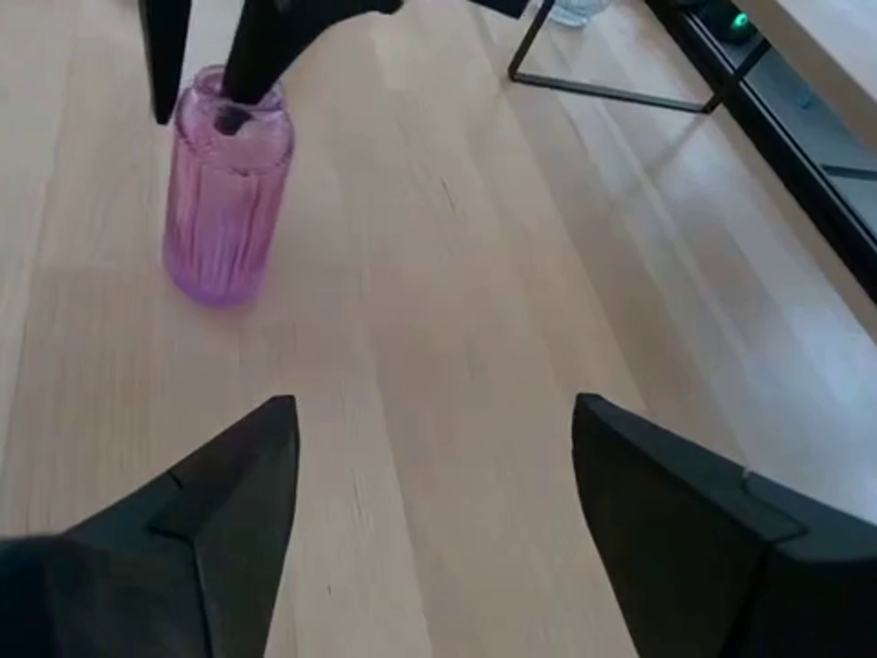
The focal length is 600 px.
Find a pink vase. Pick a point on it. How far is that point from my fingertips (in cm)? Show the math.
Where the fingertips would meet: at (430, 430), depth ≈ 10.9 cm
Pink vase: at (234, 137), depth ≈ 21.0 cm
Forward = object depth − fingertip depth = 21.0 − 10.9 = 10.1 cm
Right of the fingertips ≈ -6.0 cm
Down from the fingertips ≈ -8.6 cm
Distance = √(forward² + right² + down²) = √(10.1² + (-6.0)² + (-8.6)²) = 14.6 cm
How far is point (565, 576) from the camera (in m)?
0.23
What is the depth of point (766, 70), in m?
0.52
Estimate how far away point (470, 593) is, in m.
0.22
